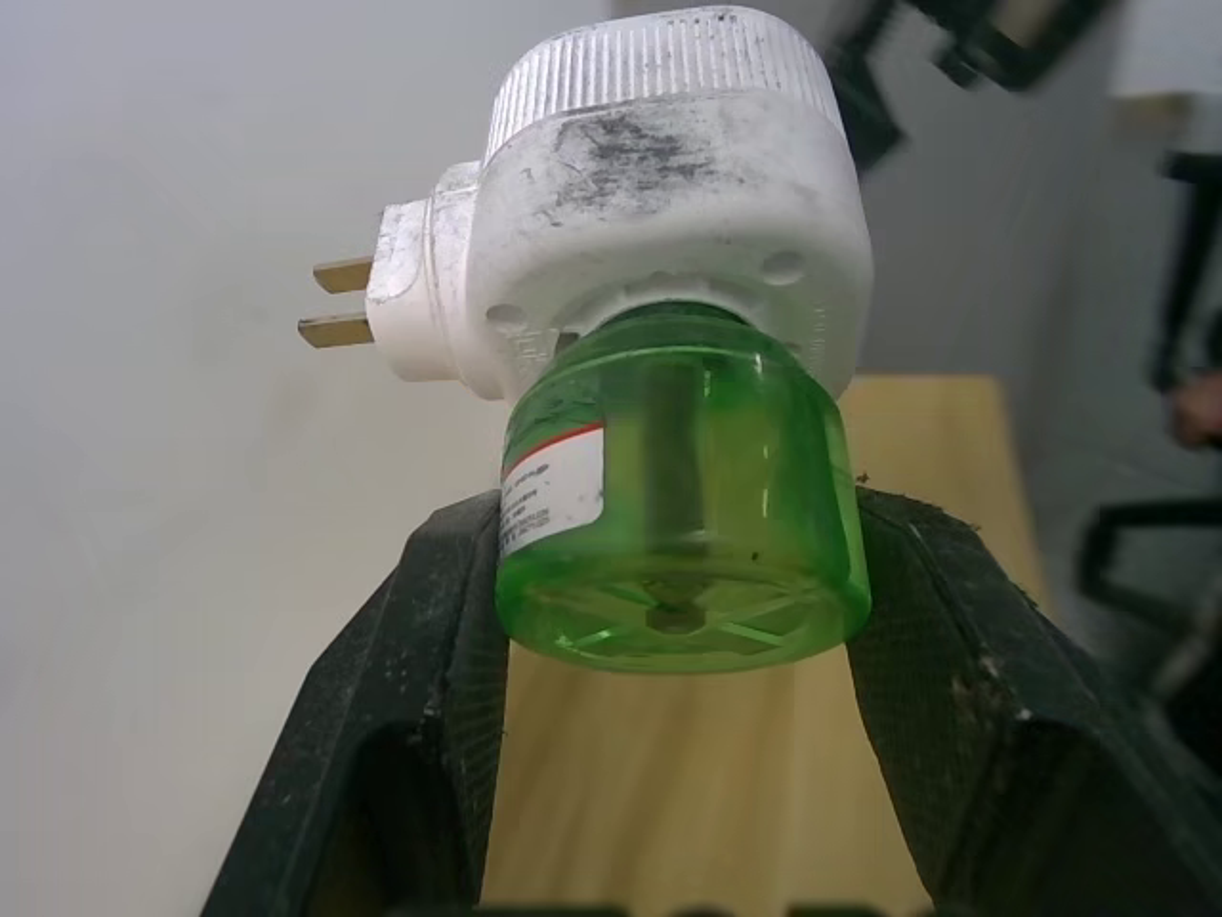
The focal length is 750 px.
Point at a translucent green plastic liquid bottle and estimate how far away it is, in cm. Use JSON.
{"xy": [680, 533], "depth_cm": 6.8}
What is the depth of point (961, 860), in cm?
6.6
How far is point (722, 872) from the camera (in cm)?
25.6
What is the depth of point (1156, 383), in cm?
82.3
